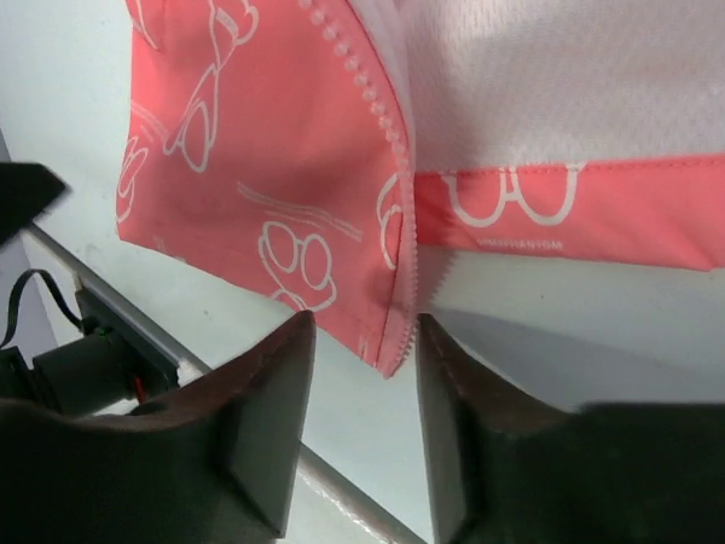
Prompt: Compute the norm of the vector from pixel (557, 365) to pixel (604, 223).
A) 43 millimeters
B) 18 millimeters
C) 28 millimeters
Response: A

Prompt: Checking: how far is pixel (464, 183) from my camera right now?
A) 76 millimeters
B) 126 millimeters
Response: B

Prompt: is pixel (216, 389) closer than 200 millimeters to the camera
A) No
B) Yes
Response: B

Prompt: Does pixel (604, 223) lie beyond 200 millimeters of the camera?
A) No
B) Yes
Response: A

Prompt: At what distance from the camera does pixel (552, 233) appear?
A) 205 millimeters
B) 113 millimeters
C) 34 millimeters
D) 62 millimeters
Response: B

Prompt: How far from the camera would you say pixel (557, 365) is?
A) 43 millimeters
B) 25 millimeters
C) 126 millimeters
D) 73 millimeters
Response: C

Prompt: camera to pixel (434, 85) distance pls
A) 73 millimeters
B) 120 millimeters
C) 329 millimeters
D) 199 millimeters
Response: B

